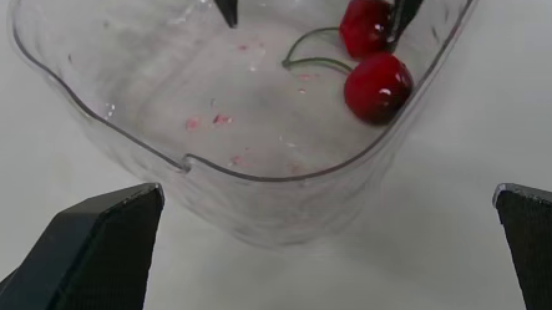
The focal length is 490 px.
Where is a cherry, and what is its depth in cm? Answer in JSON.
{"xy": [378, 87], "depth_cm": 21.7}
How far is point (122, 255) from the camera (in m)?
0.077
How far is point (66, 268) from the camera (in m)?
0.063
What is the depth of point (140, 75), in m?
0.253
